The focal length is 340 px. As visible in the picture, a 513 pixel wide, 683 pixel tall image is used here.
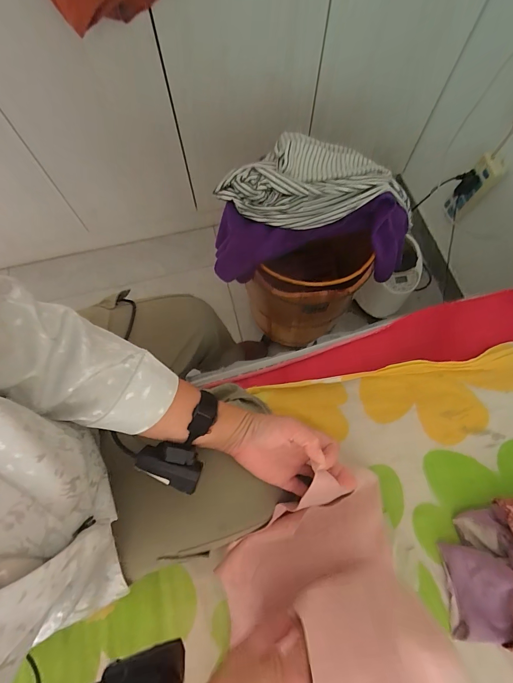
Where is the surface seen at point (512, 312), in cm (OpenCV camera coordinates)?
(47.2, -5.4, 62.1)

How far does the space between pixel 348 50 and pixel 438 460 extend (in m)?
0.95

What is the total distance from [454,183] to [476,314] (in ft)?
1.63

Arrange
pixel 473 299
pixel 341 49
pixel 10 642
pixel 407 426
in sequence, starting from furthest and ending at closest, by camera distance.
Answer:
pixel 341 49 → pixel 473 299 → pixel 407 426 → pixel 10 642

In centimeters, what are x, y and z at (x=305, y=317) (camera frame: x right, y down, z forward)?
(12.3, -5.9, 84.3)

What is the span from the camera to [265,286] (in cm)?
76.0

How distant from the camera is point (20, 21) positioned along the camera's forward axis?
2.191 ft

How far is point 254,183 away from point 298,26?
395 mm

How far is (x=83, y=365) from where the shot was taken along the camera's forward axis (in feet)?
0.95

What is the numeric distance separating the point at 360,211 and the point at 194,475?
57.7 cm

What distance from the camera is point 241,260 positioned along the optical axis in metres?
0.72

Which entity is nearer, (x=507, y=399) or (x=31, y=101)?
(x=507, y=399)

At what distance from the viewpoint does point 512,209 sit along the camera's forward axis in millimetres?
864

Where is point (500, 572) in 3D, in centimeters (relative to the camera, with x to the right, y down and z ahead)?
(32.5, 30.8, 44.7)

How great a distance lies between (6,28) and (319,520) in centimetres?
109.6

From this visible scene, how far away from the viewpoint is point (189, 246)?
1.30 m

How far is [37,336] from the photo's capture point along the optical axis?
25.5 cm

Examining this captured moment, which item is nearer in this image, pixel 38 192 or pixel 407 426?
pixel 407 426

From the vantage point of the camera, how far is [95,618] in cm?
48.2

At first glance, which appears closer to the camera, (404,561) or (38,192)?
(404,561)

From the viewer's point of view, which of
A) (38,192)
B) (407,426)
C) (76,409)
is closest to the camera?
(76,409)

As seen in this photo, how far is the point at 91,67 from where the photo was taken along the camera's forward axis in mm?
729

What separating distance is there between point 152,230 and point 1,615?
121.5 cm
